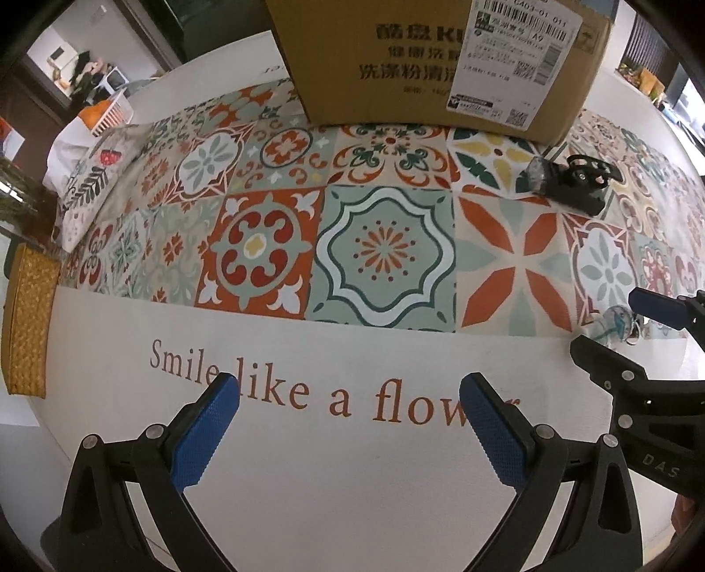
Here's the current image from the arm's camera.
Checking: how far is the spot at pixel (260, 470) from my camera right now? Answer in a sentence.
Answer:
The spot at pixel (260, 470) has a depth from the camera of 15.0cm.
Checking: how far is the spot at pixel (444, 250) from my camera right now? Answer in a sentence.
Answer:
The spot at pixel (444, 250) has a depth from the camera of 16.5cm.
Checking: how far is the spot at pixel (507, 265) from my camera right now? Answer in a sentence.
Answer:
The spot at pixel (507, 265) has a depth from the camera of 15.6cm.
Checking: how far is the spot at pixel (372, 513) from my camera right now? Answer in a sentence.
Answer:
The spot at pixel (372, 513) has a depth from the camera of 13.2cm.
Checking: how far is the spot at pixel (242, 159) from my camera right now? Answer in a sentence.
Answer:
The spot at pixel (242, 159) has a depth from the camera of 21.7cm.
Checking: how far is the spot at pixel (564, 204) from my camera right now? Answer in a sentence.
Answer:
The spot at pixel (564, 204) has a depth from the camera of 15.8cm.
